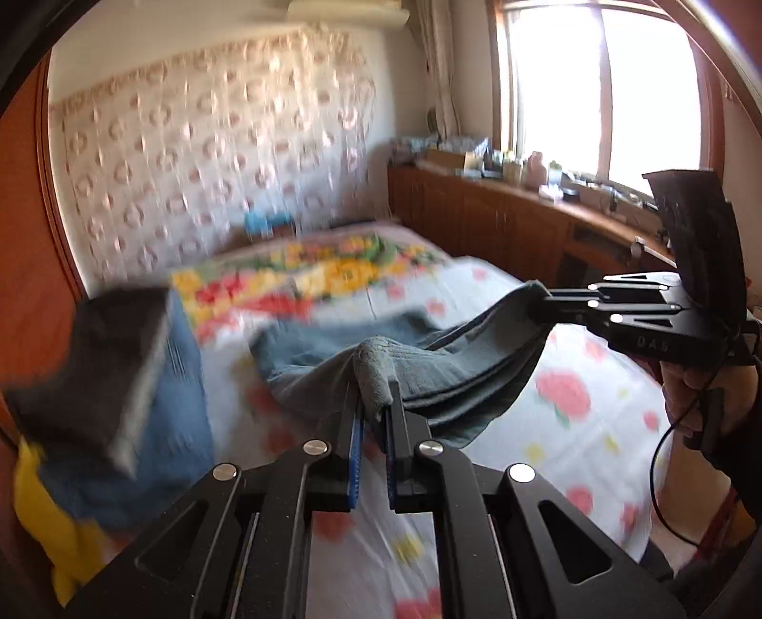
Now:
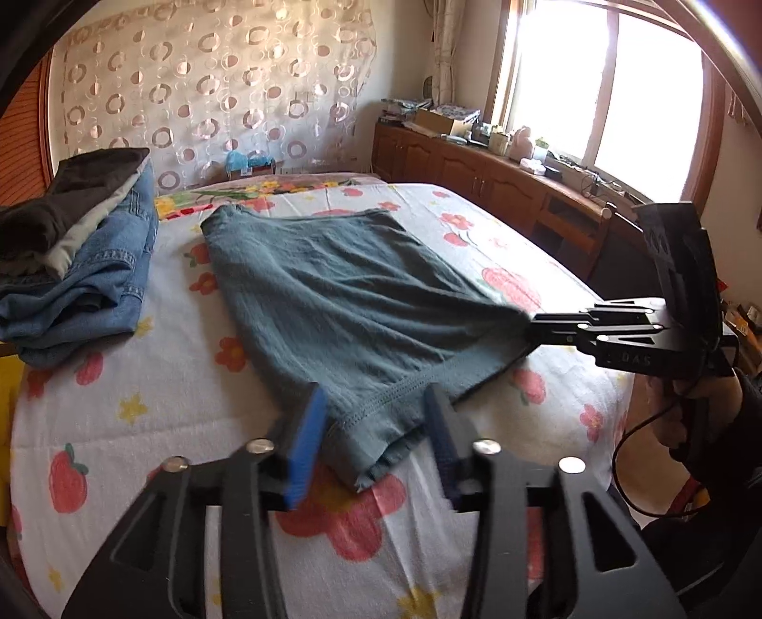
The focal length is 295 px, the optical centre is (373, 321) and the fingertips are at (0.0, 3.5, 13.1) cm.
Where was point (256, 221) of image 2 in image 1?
[303, 340]
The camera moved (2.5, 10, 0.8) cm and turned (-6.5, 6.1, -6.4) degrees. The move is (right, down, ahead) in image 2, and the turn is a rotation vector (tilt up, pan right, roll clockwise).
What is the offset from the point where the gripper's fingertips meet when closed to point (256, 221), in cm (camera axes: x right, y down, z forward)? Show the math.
Match in image 1: (303, 340)
Lens distortion: too large to triangulate
Depth ≈ 29.0 cm
Right of the camera ≈ -12.6 cm
Down from the camera ≈ -10.9 cm
From the fingertips = (right, down, depth) − fingertips = (-12.6, -10.9, 29.0) − (0.0, 3.5, 13.1) = (-12.6, -14.4, 15.9) cm
Would the fingertips close on that exact spot? no
